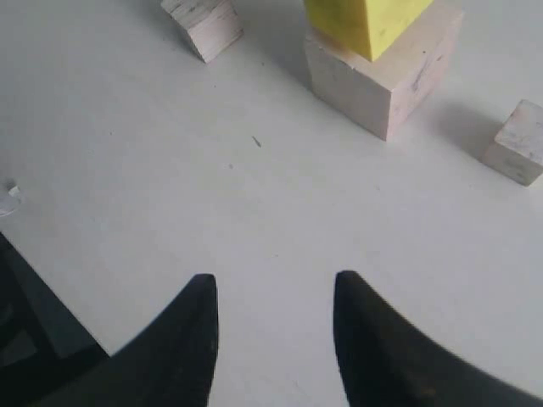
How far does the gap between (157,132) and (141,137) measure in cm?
1.7

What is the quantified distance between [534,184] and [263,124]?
223 millimetres

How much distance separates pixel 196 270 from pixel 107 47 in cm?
27.4

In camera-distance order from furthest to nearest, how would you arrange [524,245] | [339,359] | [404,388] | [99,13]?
[99,13], [524,245], [339,359], [404,388]

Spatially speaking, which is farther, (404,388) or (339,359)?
(339,359)

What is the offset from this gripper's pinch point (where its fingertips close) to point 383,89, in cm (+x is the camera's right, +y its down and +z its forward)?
(7.6, -10.1, 16.7)

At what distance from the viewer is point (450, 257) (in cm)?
31.2

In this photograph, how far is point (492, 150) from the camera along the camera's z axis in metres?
0.306

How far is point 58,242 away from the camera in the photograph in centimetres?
39.3

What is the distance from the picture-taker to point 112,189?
0.399 meters

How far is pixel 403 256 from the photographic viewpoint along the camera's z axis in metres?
0.320

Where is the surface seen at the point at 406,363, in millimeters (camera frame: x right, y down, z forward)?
(24, 30, 73)

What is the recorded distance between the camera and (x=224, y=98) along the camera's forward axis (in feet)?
1.330

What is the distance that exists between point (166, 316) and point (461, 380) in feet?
0.191

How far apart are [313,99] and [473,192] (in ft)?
0.510

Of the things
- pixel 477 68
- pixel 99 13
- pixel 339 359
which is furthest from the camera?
pixel 99 13

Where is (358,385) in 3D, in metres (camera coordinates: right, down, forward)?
(0.020, 0.044, 0.094)

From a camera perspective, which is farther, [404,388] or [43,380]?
[43,380]

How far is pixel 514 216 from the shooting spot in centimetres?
31.2

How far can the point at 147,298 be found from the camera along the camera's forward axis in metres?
0.355

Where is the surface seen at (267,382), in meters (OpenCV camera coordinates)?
(-0.002, 0.145, 0.311)

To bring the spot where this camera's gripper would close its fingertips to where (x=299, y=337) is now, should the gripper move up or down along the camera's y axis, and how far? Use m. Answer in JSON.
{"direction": "down", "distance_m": 0.079}

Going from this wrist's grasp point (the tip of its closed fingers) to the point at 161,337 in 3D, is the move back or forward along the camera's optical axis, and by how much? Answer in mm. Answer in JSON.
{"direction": "back", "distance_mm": 37}

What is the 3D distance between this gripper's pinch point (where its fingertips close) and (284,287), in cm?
21.7

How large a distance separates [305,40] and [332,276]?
0.181m

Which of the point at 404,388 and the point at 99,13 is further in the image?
the point at 99,13

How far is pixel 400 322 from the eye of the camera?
88 millimetres
